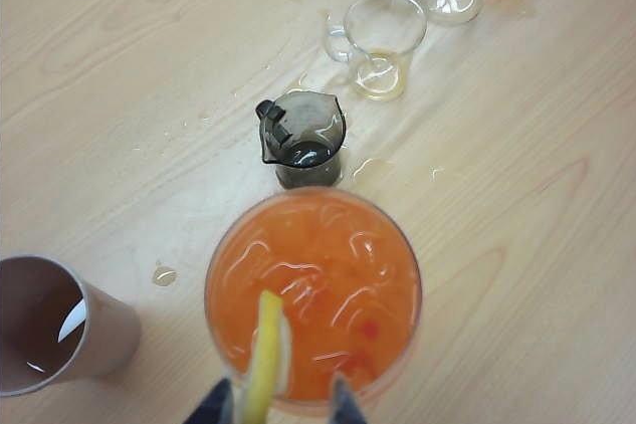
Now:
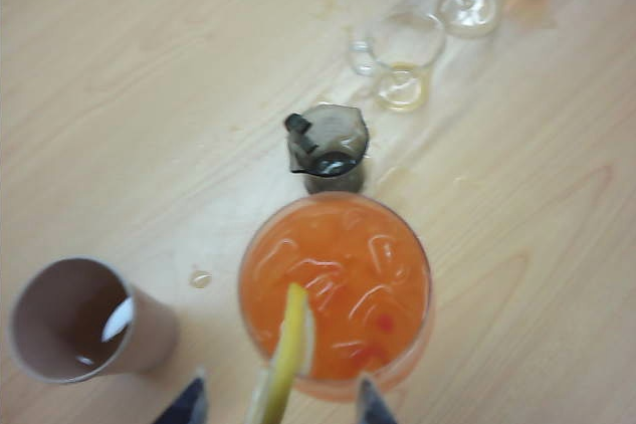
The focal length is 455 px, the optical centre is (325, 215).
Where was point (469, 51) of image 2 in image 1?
[448, 39]
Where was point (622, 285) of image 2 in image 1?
[598, 280]
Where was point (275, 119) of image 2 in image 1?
[247, 105]
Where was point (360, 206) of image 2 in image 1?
[338, 201]
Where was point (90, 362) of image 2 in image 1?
[43, 370]
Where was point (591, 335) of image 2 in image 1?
[568, 330]
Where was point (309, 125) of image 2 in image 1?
[284, 112]
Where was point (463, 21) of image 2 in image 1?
[442, 8]
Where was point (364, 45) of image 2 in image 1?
[341, 30]
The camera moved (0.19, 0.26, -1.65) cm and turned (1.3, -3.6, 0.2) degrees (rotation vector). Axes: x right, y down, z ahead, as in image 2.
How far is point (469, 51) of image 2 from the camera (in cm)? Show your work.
Match in image 1: (448, 39)
Lens distortion: small
Corrected for the turn = (448, 39) rotated by (-1.3, 3.6, -0.2) degrees = (477, 47)
Shift in x = 477 - 469 = 8 px, too small to triangulate
Estimated depth: about 41.6 cm
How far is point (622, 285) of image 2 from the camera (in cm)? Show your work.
Match in image 1: (598, 280)
Lens distortion: small
Corrected for the turn = (598, 280) rotated by (-1.3, 3.6, -0.2) degrees = (640, 292)
Shift in x = 640 - 622 = 18 px
Pixels from centre = 640 - 325 = 315 px
Depth = (focal length * move right - pixels from centre * move ahead) / shift = (455 * 0.19 - 315 * (-1.65)) / 18 = (86.45 - (-519.75)) / 18 = 606.2 / 18 = 33.7 cm
